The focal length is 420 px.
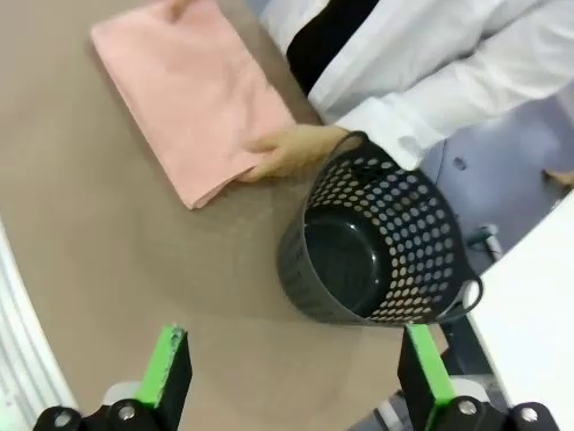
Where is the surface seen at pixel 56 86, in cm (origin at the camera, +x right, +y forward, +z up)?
(-41.2, 65.5, 23.5)

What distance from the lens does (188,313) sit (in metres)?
0.606

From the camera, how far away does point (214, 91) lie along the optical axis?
70.9cm

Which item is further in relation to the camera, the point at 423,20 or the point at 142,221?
the point at 142,221

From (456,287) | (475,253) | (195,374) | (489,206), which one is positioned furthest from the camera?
(489,206)

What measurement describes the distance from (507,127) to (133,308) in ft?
8.185

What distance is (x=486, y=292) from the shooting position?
0.794 meters

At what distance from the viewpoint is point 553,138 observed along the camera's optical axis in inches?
99.61

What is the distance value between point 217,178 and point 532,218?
7.143 feet

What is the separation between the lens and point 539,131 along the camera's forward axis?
2489 millimetres

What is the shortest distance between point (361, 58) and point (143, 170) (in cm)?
39.4

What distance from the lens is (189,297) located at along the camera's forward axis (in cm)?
61.5

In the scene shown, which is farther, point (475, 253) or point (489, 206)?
point (489, 206)

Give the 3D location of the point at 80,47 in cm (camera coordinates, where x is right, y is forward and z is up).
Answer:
(-39.0, 69.4, 32.4)

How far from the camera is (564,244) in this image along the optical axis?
3.048 feet

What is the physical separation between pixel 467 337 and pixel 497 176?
3.957 ft

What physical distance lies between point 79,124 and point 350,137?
0.454 metres

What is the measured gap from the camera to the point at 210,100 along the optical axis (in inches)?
27.64

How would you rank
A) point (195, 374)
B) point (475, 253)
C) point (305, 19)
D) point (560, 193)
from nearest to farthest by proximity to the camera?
point (195, 374), point (305, 19), point (475, 253), point (560, 193)

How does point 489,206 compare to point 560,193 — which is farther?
point 560,193

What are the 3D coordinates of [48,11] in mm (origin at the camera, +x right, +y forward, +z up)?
(-487, 698, 426)

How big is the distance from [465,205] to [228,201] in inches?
65.95

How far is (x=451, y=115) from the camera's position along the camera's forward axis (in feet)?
1.949
